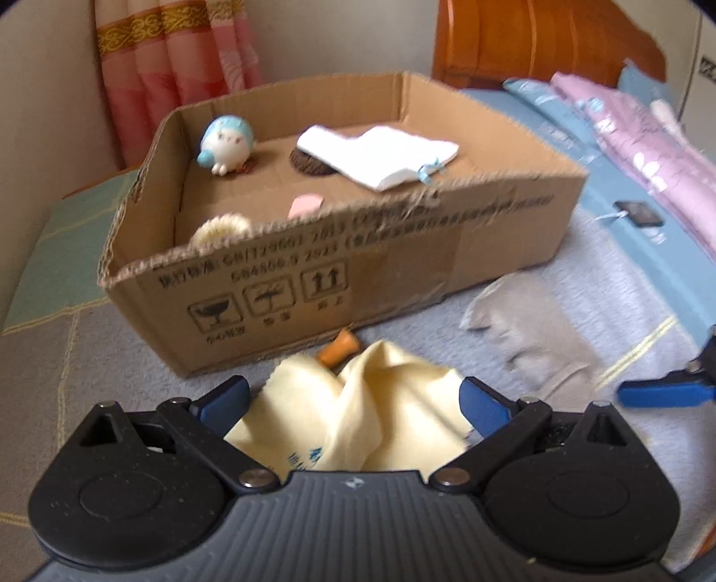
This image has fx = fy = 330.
**Question:** Which lies at the greater depth: the pink curtain seen at [169, 66] or the folded white cloth seen at [380, 157]?
**Answer:** pink curtain

**Question:** The crumpled pale yellow cloth seen at [358, 417] vs the blue-and-white plush toy seen at [228, 143]: is the first one farther from the camera?
**Answer:** nope

**Question:** what is distance of the spot at pixel [132, 130] to the camera
I need it in inches.
**Answer:** 19.3

**Question:** Range to the open cardboard box seen at [358, 269]? I need it in inches.
**Answer:** 5.6

**Question:** the depth at the spot at pixel [288, 296]? I need it in inches.
**Answer:** 5.5

